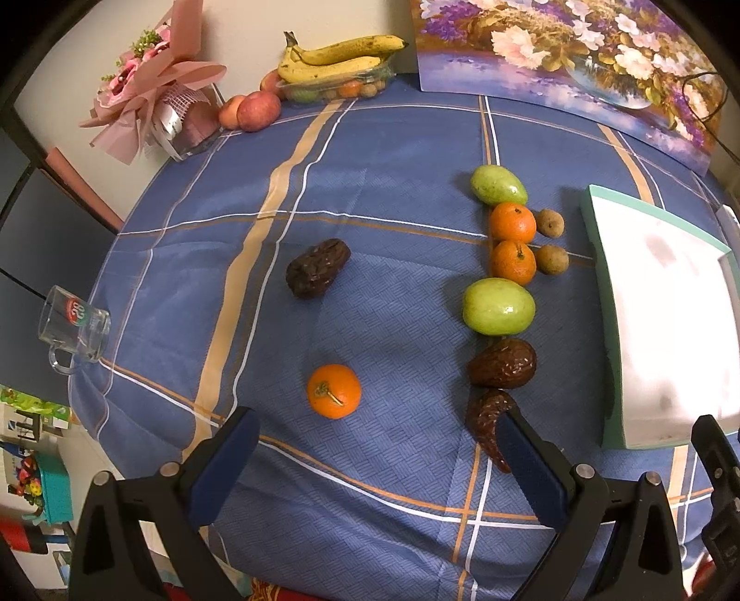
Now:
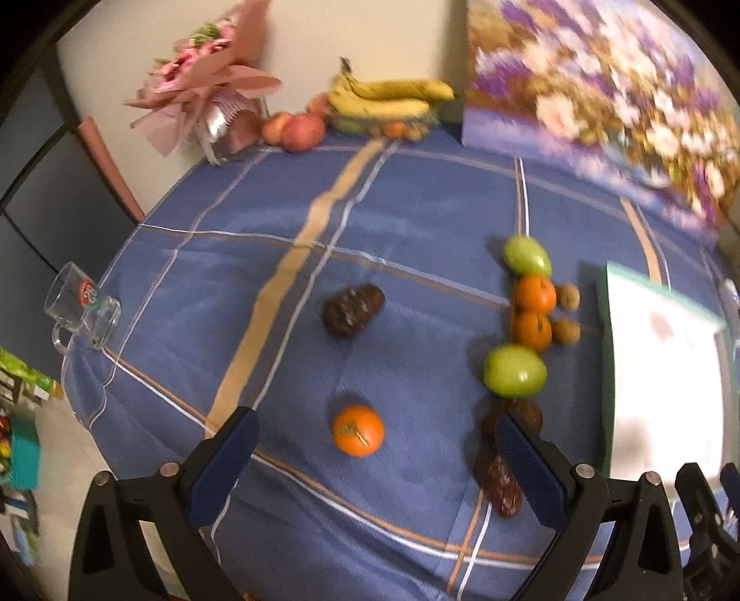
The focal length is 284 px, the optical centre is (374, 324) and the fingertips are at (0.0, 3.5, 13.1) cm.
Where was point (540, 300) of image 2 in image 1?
[517, 226]
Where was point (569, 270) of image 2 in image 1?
[549, 197]
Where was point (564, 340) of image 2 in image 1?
[550, 268]
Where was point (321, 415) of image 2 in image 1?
[297, 381]
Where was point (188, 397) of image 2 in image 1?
[176, 387]
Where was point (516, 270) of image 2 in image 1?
[488, 200]
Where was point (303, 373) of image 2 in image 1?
[276, 342]
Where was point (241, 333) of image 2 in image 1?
[216, 314]
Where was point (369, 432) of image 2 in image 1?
[344, 390]
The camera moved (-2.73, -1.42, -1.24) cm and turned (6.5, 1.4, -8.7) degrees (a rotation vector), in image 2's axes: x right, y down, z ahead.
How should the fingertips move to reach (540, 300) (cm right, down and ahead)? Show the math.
Same point in image 1: (517, 226)
Lens distortion: too large to triangulate
Depth ≈ 20.6 cm
Right of the camera ≈ 13.8 cm
Down from the camera ≈ -2.0 cm
From the fingertips = (right, down, depth) - fingertips = (13.8, -2.0, 20.6) - (0.0, 3.5, 13.1) = (13.8, -5.5, 7.5) cm
Between the fingers? no
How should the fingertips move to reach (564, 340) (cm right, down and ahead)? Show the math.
Same point in image 1: (550, 268)
Lens distortion: too large to triangulate
Depth ≈ 20.1 cm
Right of the camera ≈ 16.0 cm
Down from the camera ≈ 1.3 cm
From the fingertips = (right, down, depth) - fingertips = (16.0, 1.3, 20.1) - (0.0, 3.5, 13.1) = (16.0, -2.2, 7.0) cm
Between the fingers? no
